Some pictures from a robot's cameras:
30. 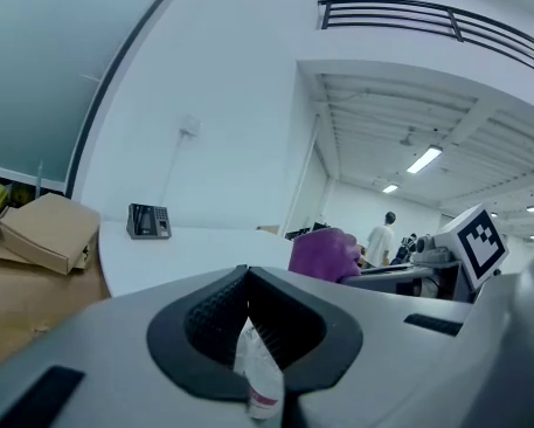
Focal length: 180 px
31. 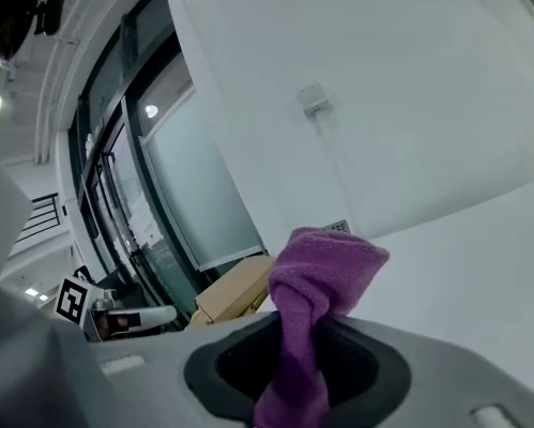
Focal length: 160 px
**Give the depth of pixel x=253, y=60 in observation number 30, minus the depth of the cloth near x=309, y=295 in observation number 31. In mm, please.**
831 mm

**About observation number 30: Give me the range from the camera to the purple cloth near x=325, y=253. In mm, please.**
195 mm

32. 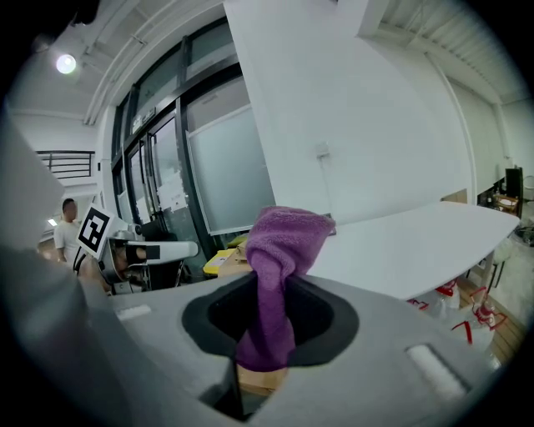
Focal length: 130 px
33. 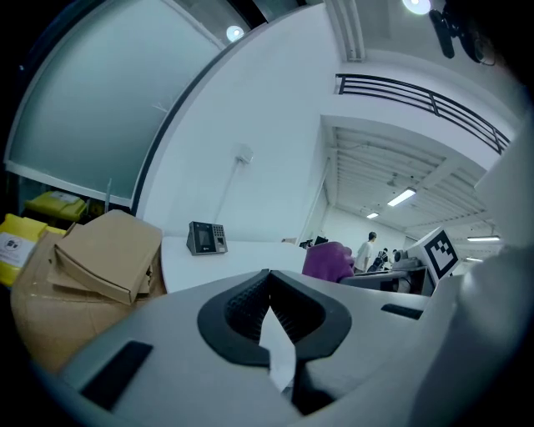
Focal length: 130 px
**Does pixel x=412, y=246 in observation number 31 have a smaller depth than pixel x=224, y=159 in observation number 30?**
yes

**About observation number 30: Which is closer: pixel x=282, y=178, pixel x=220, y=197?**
pixel x=220, y=197

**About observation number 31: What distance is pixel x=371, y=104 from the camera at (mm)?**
405 mm

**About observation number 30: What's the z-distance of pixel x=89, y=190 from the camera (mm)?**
440 mm

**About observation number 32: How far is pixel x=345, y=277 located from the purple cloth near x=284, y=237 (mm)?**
372 mm

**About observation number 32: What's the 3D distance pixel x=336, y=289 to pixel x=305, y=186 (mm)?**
794 mm

